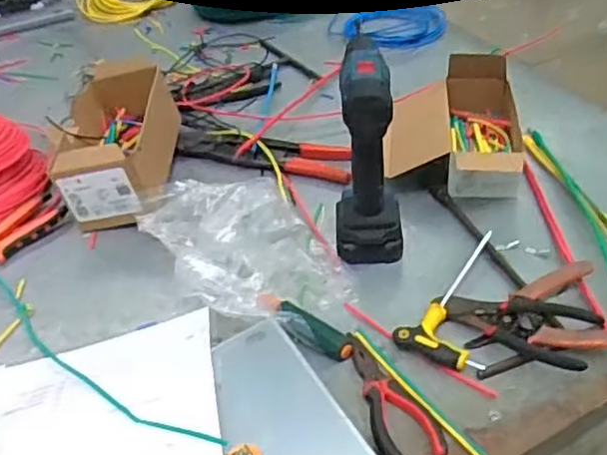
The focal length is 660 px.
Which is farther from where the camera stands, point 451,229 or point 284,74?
point 284,74

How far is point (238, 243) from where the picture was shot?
0.712m

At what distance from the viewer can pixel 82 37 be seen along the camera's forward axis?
124.2 cm

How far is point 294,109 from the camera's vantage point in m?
0.962

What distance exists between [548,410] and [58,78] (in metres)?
0.946

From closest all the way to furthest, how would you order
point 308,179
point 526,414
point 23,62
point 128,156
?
point 526,414 < point 128,156 < point 308,179 < point 23,62

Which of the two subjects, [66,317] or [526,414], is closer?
[526,414]

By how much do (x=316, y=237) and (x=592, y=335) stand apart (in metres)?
0.316

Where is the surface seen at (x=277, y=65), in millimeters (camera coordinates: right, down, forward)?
(-42, -260, 1068)

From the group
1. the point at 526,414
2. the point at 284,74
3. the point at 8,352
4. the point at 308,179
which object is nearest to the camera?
the point at 526,414

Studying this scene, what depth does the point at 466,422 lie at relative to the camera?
567mm

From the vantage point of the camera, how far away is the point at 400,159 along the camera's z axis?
805mm

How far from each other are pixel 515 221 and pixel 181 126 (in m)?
0.482

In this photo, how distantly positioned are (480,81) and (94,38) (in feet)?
2.398

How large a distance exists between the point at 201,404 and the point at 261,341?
77mm

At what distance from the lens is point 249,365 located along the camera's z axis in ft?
1.914

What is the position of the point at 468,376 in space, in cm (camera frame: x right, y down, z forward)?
(15.1, 13.6, 59.7)

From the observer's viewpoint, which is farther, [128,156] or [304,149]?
[304,149]

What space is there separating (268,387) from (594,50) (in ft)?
6.768

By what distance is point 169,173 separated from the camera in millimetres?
875

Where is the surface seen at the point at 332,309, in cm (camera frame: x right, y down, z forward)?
(3.0, 8.4, 67.4)

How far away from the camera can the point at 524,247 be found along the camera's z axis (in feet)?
2.418

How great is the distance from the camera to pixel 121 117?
0.935m
